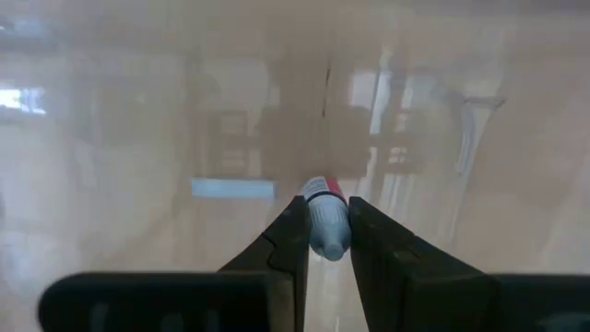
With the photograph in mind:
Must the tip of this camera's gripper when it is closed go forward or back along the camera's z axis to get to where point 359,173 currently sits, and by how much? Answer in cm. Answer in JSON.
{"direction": "forward", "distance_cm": 3.0}

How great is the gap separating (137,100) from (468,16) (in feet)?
0.469

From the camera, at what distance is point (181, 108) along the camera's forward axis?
13.1cm

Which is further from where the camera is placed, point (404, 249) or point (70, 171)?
point (70, 171)

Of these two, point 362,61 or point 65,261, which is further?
point 65,261

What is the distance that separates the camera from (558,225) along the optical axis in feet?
0.476

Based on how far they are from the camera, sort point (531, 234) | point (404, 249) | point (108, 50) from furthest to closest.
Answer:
point (531, 234) → point (108, 50) → point (404, 249)

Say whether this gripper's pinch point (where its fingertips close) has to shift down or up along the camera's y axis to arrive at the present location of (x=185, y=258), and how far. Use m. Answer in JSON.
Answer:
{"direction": "down", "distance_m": 0.029}

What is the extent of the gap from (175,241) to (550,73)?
18.7 cm

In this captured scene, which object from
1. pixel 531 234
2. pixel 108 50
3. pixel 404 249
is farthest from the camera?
pixel 531 234

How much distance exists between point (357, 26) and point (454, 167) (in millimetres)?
77

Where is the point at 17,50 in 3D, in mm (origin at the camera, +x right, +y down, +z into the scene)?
(-117, -49, 125)

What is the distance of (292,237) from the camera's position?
0.074m

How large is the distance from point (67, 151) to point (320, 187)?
118 millimetres

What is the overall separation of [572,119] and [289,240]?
0.142 metres

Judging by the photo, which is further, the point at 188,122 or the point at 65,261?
the point at 65,261

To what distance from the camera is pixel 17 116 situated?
13.3 centimetres

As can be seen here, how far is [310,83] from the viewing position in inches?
5.03

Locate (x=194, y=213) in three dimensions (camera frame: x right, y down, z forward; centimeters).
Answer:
(-5.0, 2.3, 14.6)

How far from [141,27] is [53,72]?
45 millimetres

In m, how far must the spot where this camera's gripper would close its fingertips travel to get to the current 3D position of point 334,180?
0.032

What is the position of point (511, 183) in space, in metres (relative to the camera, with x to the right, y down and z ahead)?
(0.101, 0.008, 0.139)

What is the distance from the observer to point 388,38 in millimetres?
122

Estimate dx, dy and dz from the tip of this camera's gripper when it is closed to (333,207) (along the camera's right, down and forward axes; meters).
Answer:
(0.002, -0.005, -0.010)

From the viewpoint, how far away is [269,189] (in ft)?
0.464

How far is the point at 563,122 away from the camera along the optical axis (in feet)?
0.430

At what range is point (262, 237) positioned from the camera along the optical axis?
0.242 feet
